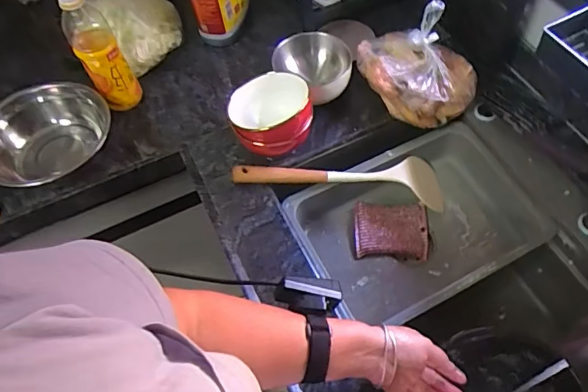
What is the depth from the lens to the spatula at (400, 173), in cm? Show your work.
Opposite edges: (232, 168), (443, 198)
Real size across the view: about 34.8 cm
Apparent size = sqrt((443 - 232)^2 + (198 - 168)^2) = 213 px
Focal length: about 480 px
Depth = focal length * real size / apparent size = 480 * 34.8 / 213 = 78.4 cm
